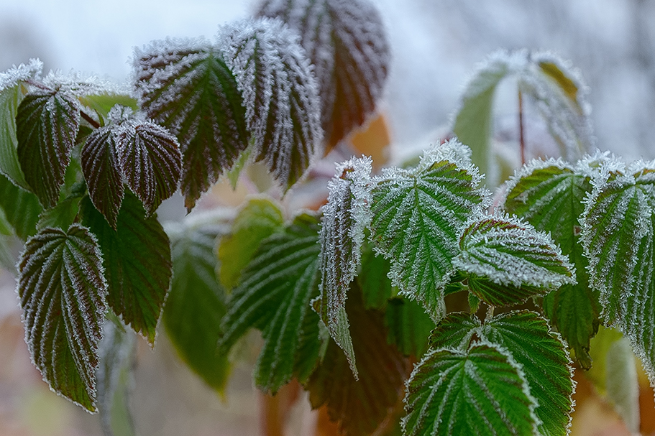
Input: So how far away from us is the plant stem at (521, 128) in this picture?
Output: 300 millimetres
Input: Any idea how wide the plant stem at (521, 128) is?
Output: 2 millimetres
